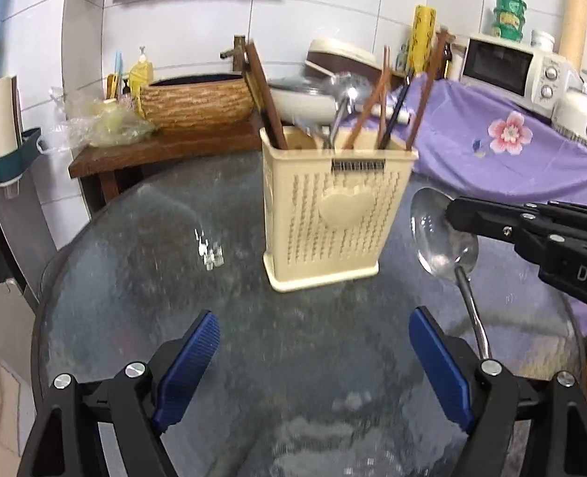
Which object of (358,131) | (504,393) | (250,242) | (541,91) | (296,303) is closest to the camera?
(504,393)

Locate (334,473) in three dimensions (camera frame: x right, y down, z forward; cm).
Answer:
(2.6, 17.8, 16.2)

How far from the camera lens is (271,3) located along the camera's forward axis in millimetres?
865

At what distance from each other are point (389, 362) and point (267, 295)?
0.479 ft

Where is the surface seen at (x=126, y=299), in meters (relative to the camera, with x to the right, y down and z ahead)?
(-0.191, 0.070, 0.282)

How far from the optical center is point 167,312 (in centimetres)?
27.7

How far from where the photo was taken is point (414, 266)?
1.179ft

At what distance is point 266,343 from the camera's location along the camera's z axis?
0.26 meters

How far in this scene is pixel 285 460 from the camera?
171 mm

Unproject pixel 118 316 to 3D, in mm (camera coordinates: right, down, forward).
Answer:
(-193, 85, 263)

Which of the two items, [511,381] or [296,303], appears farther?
[296,303]

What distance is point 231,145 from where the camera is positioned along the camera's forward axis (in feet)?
2.37

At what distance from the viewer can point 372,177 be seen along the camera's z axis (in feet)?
0.82

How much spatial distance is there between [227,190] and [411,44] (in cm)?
115.9

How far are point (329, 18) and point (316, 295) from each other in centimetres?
121.9

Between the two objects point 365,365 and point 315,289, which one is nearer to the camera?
point 365,365

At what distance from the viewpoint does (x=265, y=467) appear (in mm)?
165

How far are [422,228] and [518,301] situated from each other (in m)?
0.30

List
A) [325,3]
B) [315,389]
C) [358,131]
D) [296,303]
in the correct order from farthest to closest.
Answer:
[325,3]
[296,303]
[358,131]
[315,389]

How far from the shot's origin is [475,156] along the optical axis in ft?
2.50

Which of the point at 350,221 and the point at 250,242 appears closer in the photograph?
the point at 350,221

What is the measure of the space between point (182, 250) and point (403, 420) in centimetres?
31.8

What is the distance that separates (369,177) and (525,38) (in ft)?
4.21
